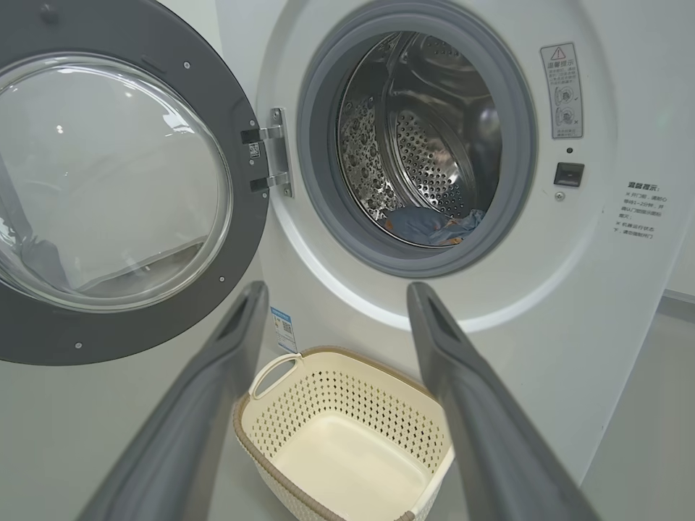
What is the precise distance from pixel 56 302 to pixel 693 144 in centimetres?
56.6

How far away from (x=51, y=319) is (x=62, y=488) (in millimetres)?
372

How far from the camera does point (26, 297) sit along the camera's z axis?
31.7 centimetres

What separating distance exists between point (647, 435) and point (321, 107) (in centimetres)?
72.7

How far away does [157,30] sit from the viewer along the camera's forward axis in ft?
1.198

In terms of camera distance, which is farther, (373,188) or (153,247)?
(373,188)

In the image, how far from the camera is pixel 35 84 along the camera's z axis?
0.986 feet

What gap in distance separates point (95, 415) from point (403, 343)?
2.004 feet

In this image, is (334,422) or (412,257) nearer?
(412,257)

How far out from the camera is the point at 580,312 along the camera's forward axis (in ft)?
1.177

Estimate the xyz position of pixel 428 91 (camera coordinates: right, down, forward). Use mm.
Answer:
(144, -304, 679)

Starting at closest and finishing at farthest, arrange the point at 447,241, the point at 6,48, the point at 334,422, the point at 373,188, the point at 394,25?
1. the point at 6,48
2. the point at 394,25
3. the point at 447,241
4. the point at 334,422
5. the point at 373,188

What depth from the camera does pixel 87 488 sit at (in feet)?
1.628

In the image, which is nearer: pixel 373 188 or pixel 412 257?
pixel 412 257

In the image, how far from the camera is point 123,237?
37.0 centimetres

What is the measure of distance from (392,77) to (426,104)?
0.079 meters

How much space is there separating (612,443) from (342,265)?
52.3cm

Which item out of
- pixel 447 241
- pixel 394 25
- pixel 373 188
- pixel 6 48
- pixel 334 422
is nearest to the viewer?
pixel 6 48

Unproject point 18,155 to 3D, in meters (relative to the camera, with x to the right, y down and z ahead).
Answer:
(-0.296, -0.095, 0.301)

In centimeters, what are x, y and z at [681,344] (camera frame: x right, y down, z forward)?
(72.0, 18.0, 78.0)

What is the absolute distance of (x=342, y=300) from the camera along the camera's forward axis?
0.544 metres

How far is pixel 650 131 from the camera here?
28.5 cm

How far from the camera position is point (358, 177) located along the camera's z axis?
0.685 meters
